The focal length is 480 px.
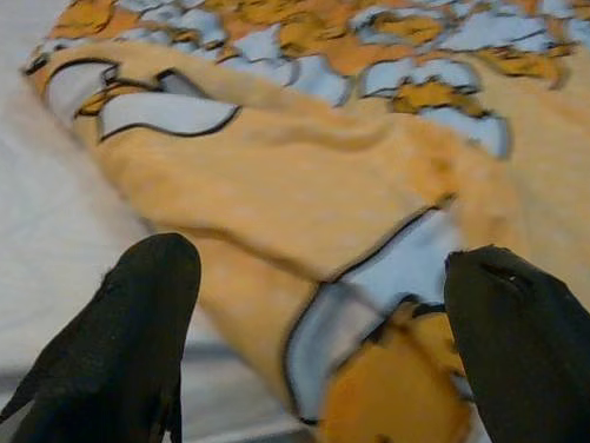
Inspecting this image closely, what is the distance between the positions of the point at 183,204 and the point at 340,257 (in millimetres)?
115

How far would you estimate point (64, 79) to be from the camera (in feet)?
1.501

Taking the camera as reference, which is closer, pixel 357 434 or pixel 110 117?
pixel 357 434

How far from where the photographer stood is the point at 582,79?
56.5 centimetres

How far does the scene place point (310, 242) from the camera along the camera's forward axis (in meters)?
0.299

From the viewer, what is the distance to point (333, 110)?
17.52 inches

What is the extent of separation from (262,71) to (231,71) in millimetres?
143

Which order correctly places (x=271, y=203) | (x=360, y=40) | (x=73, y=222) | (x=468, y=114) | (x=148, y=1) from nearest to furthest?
(x=271, y=203), (x=73, y=222), (x=468, y=114), (x=360, y=40), (x=148, y=1)

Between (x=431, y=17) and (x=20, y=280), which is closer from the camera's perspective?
(x=20, y=280)

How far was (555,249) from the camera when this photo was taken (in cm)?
34.0

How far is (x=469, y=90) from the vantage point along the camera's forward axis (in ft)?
1.761

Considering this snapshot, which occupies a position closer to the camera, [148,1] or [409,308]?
[409,308]

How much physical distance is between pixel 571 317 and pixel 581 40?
0.741 m

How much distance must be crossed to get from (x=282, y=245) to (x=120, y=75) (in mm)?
251

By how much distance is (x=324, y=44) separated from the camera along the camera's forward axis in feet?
2.145

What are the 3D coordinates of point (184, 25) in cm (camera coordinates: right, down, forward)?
(-16.3, -28.8, 70.6)

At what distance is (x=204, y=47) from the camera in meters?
0.647

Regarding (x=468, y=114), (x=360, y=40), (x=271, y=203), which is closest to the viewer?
(x=271, y=203)

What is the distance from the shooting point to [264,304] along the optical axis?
0.291m

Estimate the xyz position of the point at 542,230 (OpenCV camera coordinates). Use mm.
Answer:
(173, 6, 341)

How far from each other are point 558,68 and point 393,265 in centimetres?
44.3

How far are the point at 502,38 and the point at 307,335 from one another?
1.879ft

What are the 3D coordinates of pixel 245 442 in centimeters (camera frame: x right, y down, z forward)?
(-3.3, 14.8, 31.9)
